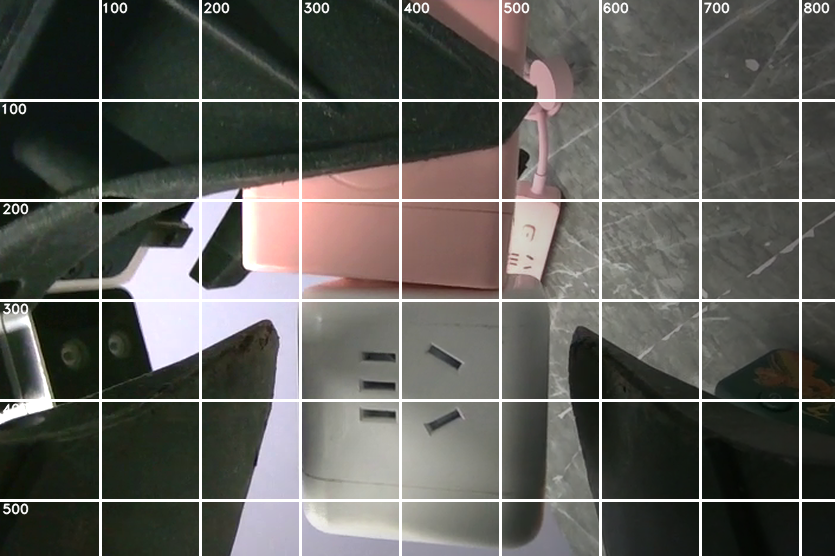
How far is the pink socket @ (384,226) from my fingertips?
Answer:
~0.052 meters
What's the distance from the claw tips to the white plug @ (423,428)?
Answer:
~0.043 meters
